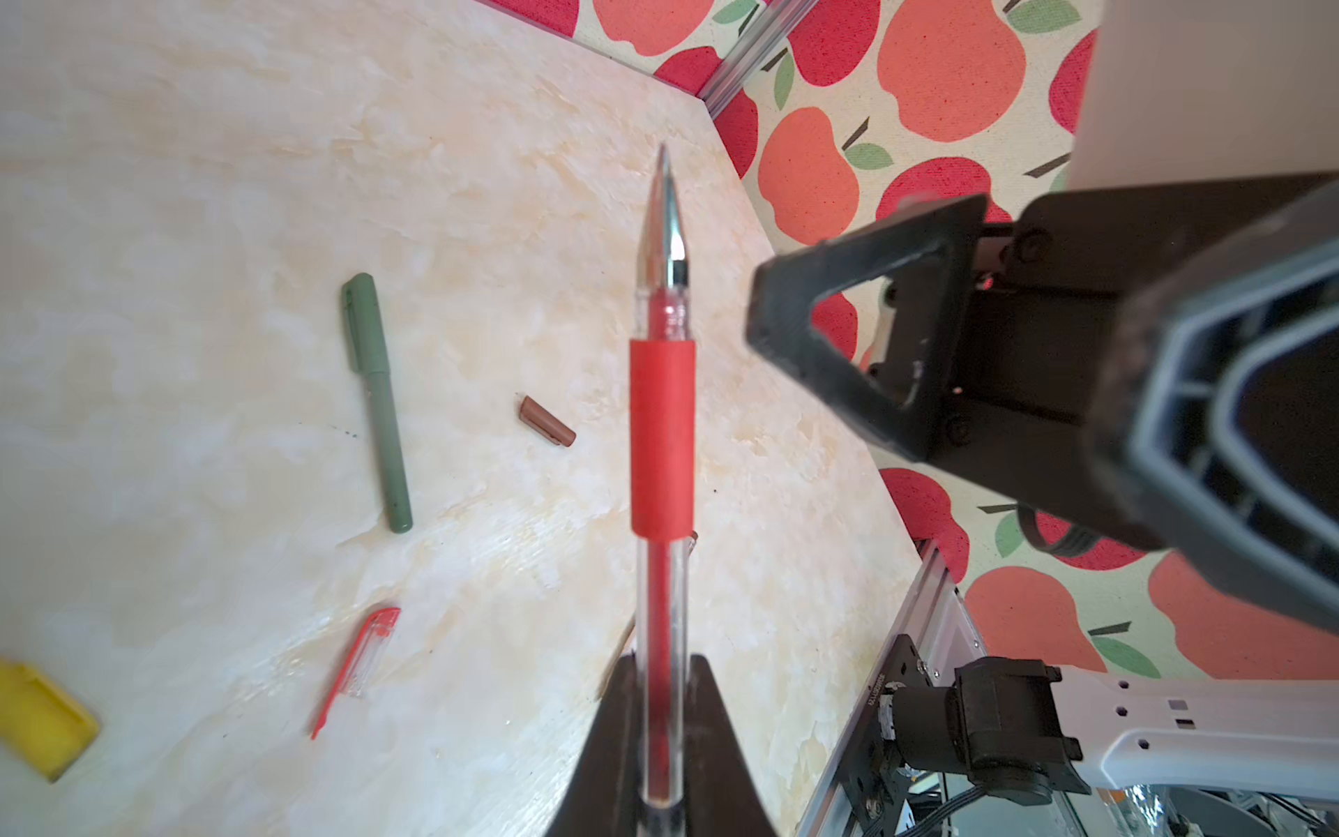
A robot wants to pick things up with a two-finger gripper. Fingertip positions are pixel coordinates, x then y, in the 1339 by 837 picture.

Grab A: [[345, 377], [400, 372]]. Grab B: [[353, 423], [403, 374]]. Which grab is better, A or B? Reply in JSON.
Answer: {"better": "A", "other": "slips"}

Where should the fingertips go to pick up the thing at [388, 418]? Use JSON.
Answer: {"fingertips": [[327, 385], [416, 384]]}

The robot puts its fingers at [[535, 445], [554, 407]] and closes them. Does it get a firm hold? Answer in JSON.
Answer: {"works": true}

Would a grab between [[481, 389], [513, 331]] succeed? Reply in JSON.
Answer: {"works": false, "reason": "misses"}

